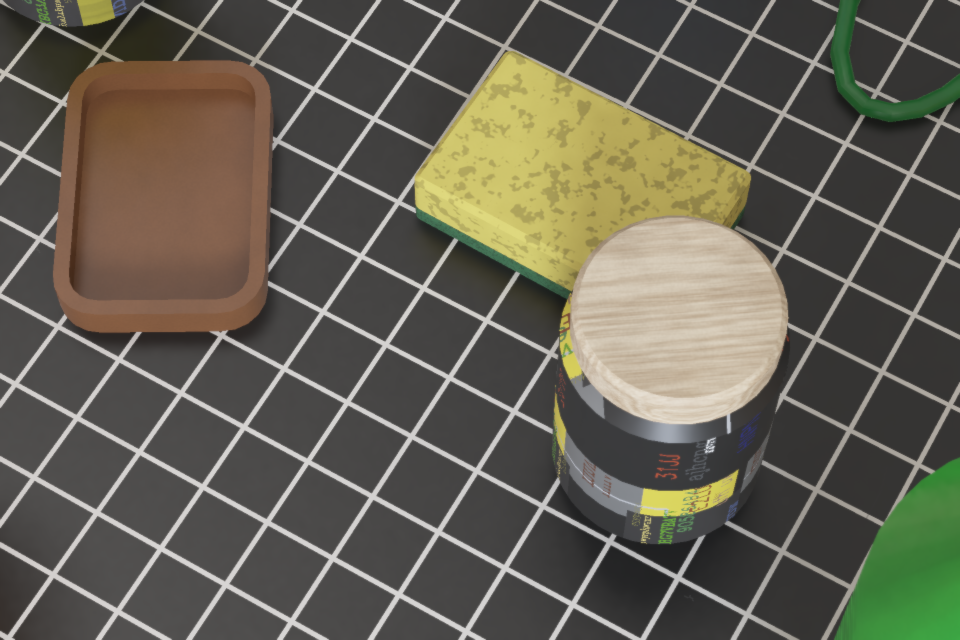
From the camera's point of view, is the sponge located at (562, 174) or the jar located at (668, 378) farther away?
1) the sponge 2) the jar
1)
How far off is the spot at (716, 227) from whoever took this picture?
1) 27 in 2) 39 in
1)
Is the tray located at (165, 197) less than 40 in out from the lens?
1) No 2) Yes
2)
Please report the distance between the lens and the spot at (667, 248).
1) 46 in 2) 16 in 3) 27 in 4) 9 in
3)
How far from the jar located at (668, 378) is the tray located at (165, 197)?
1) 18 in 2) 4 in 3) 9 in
3)
